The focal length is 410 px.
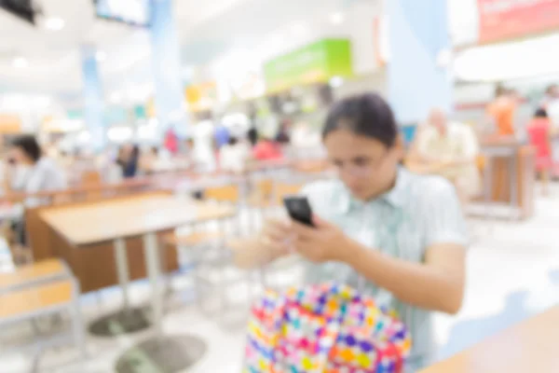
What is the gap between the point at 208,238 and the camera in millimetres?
3867

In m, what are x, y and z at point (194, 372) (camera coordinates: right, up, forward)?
(-0.55, -1.19, 2.63)

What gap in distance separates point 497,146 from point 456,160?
1873mm

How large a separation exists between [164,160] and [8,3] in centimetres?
387

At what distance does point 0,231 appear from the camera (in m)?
4.23

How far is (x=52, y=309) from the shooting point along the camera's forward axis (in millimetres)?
2367

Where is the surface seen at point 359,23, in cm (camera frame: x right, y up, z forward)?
(184, 375, 944)

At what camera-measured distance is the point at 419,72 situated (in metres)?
5.55

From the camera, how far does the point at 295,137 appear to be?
1091 centimetres

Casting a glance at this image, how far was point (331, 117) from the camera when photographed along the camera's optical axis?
3.65 feet

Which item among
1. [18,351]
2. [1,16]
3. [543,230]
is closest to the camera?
[18,351]

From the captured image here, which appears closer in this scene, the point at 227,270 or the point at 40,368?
the point at 40,368

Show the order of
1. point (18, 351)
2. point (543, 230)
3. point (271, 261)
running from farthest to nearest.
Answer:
point (543, 230)
point (18, 351)
point (271, 261)

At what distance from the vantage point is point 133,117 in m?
22.1

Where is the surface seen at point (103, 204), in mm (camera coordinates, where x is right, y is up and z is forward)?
(-1642, -170, 3830)

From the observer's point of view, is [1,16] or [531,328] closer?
[531,328]

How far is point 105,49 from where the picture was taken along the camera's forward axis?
1339 centimetres

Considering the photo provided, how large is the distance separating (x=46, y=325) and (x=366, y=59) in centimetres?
834

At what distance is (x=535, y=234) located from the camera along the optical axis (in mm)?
4965

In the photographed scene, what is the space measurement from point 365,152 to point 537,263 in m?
3.82

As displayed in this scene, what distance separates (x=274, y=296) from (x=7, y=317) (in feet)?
6.63

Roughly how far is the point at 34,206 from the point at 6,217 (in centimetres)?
43

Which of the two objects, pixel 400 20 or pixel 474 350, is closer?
pixel 474 350
